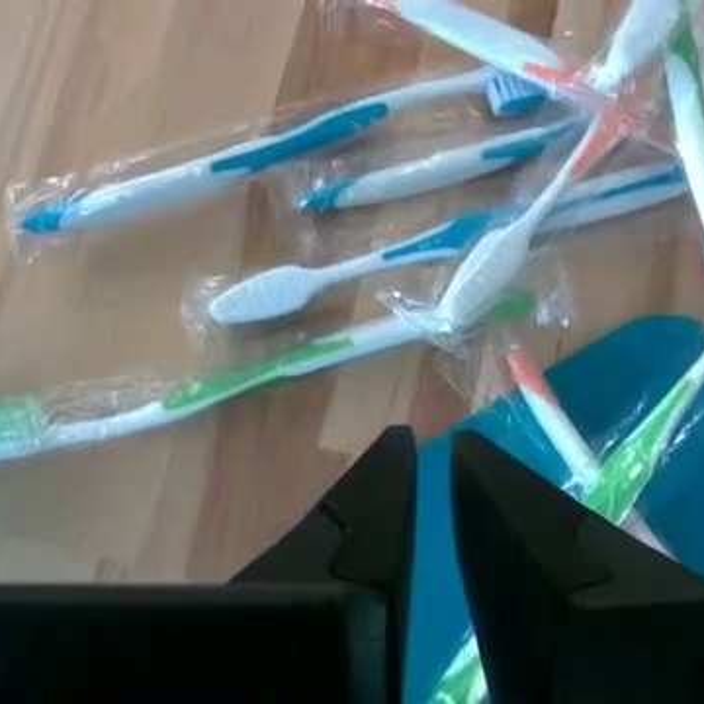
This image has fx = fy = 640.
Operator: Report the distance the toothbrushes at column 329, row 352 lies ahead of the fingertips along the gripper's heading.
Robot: around 0.083 metres
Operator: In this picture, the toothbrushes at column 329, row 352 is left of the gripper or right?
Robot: left
